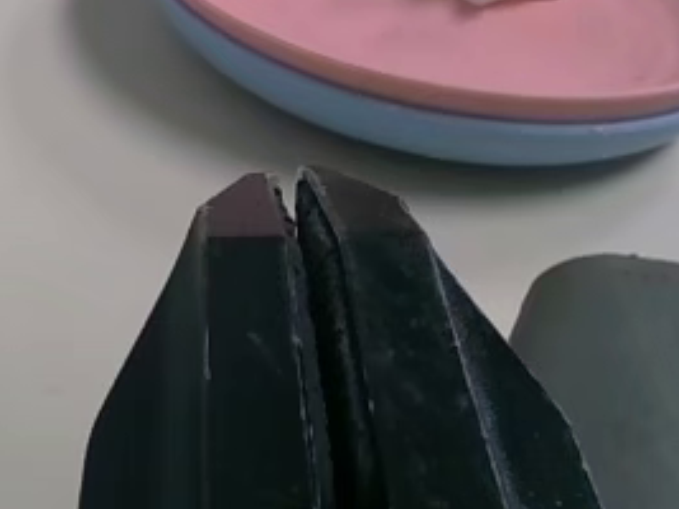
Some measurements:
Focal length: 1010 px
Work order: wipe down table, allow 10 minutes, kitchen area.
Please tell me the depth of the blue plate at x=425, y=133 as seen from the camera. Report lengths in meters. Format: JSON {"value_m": 0.239}
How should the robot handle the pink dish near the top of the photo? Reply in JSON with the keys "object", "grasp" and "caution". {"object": "pink dish", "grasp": "pinch the rim gently", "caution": "keep it level so that whatever is on it doesn't slide off"}
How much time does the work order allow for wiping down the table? 10 minutes
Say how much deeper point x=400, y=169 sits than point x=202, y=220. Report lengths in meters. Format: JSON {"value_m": 0.165}
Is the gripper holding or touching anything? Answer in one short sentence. No, the gripper doesn't appear to be holding or touching anything.
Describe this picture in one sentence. Dark gripper jaws point across a pale surface towards a pink dish resting on a blue one, with a smooth grey object to the right.
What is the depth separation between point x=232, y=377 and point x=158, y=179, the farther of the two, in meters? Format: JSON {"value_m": 0.167}
